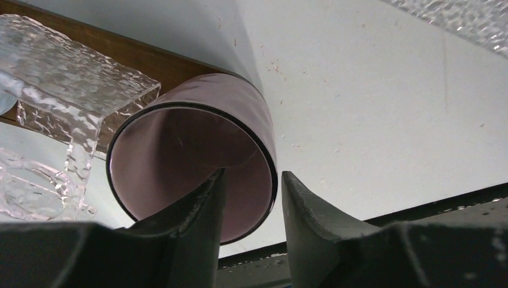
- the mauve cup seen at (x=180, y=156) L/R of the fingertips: Left.
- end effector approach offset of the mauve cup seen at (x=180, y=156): 4.0 cm.
